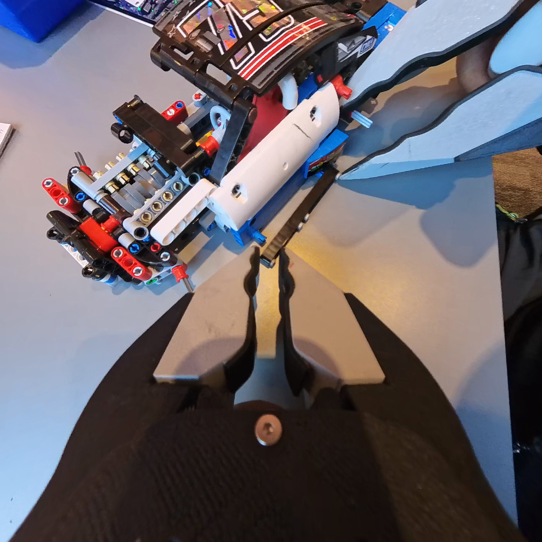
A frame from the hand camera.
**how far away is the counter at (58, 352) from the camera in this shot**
13.8 cm.

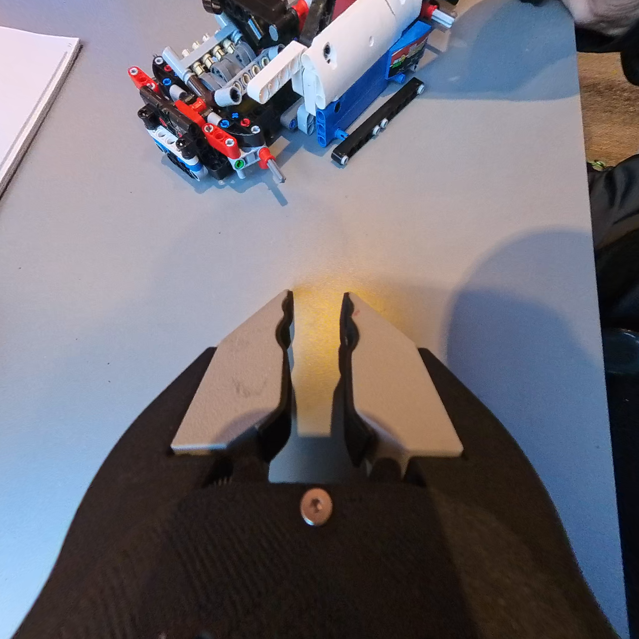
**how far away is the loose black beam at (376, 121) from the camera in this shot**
17.6 cm.

